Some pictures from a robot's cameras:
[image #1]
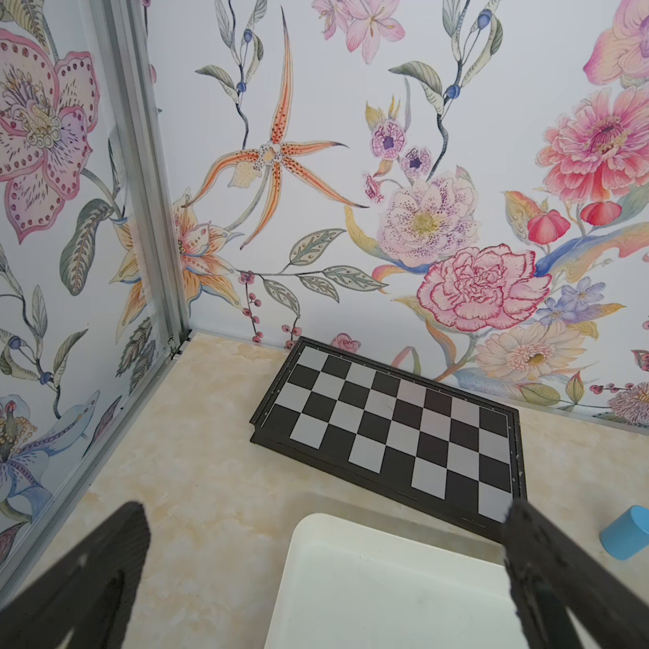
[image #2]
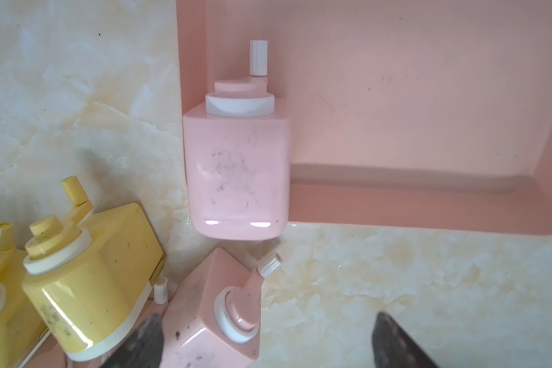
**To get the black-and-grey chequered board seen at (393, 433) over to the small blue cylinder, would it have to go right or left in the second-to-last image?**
right

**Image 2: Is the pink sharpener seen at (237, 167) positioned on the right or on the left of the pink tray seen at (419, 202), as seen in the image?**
left

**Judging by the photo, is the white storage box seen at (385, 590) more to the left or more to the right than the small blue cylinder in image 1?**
left

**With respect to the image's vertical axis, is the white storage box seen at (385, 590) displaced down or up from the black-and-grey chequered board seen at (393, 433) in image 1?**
down

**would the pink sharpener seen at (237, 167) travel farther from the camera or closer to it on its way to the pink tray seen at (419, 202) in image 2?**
farther

